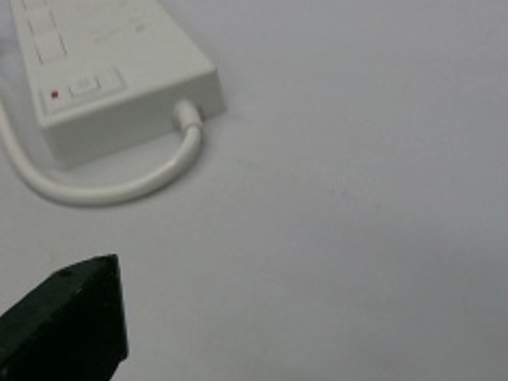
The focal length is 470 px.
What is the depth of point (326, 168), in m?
0.201
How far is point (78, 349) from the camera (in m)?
0.076
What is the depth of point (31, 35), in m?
0.270
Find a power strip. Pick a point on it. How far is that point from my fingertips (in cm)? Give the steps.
Where the fingertips would meet: at (320, 270), depth: about 11.2 cm
Power strip: at (117, 65), depth: about 23.2 cm
Ahead = object depth - fingertip depth = 23.2 - 11.2 = 12.0 cm
Right of the fingertips: about -9.1 cm
Down from the fingertips: about -9.5 cm
Distance = sqrt(ahead^2 + right^2 + down^2) = sqrt(12.0^2 + (-9.1)^2 + (-9.5)^2) = 17.8 cm
